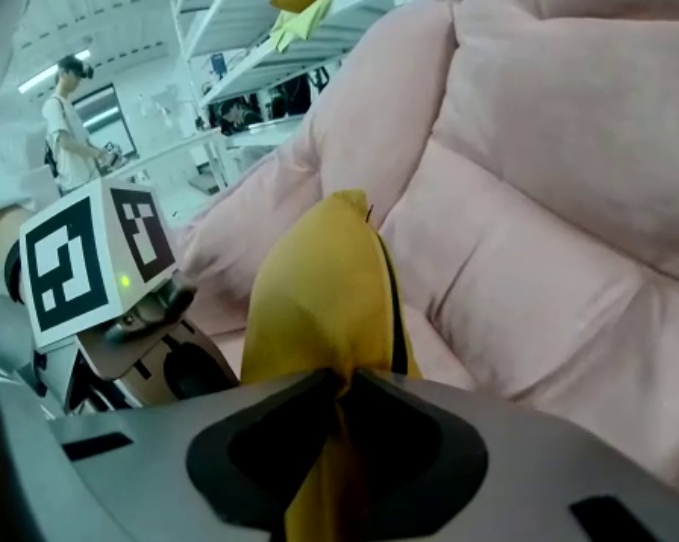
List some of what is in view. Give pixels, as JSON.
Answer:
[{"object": "cushion", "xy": [314, 277]}, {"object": "standing person", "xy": [64, 114]}]

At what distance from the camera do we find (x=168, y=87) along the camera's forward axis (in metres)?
2.527

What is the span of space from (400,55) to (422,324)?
0.980 feet

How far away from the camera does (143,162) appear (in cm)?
96.0

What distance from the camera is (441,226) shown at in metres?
0.192

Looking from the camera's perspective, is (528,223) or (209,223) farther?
(209,223)

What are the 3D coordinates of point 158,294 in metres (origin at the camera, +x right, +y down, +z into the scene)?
(-0.113, 0.016, 0.122)

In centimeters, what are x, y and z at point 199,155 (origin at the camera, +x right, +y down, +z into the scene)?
(-214.2, -173.8, 293.7)

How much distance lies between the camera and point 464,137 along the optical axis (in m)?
0.170

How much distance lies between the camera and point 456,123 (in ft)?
0.571

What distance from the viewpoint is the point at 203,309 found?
0.996 ft

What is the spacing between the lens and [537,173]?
0.391 ft

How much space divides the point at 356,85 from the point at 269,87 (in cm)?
196.9

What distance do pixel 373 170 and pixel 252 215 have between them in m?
0.165

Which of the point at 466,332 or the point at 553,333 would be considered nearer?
the point at 553,333

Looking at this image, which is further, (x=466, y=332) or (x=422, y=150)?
(x=422, y=150)

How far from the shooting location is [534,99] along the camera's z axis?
0.098m

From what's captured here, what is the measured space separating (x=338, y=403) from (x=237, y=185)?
1.024 ft
